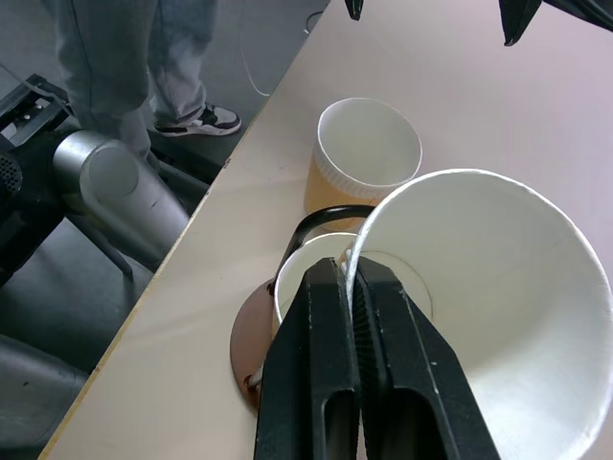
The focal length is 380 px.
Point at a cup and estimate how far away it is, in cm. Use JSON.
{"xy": [367, 152], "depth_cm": 27.7}
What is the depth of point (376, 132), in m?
0.27
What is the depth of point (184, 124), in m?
1.20
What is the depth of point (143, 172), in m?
0.41
